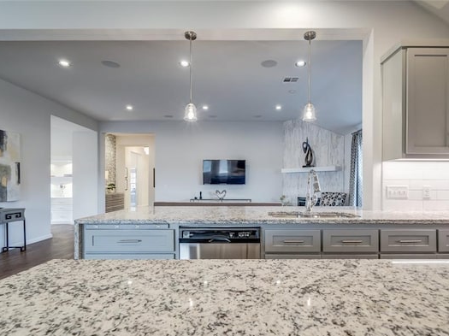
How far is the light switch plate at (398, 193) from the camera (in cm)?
232.6
